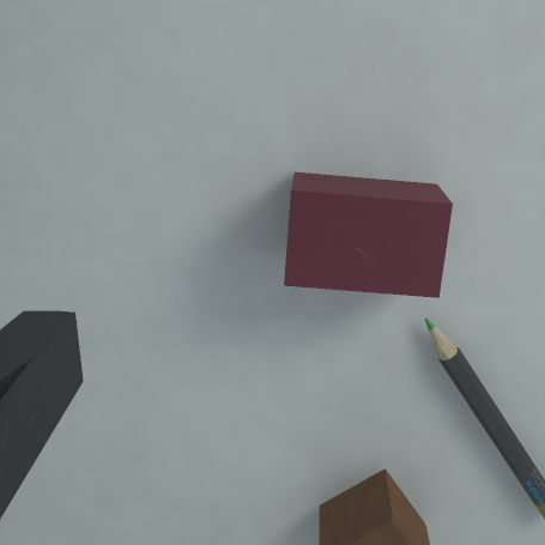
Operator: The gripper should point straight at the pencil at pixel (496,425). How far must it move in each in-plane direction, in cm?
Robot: Right 6.3 cm and down 10.8 cm.
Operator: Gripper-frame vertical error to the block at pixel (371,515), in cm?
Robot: Down 13.7 cm.
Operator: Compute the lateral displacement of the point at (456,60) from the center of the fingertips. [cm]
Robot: Right 4.1 cm.
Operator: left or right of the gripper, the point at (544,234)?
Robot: Right.
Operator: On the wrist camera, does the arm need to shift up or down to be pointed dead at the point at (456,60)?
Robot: Up.
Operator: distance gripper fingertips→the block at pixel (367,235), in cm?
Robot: 12.3 cm.
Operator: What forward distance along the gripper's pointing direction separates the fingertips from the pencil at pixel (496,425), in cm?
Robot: 14.0 cm.
